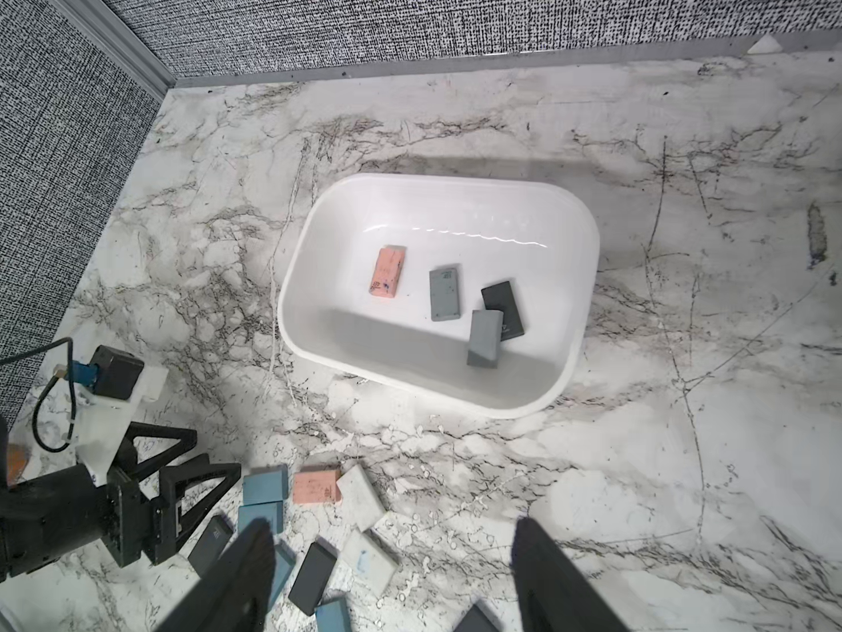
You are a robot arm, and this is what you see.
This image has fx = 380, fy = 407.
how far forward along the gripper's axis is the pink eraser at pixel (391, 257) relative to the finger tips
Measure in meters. Approx. 0.306m
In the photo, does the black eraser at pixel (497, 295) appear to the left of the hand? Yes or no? No
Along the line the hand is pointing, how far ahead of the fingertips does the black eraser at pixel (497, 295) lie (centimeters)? Approx. 24.4cm
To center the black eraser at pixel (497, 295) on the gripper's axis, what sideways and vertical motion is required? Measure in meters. 0.086m to the right, 0.037m down
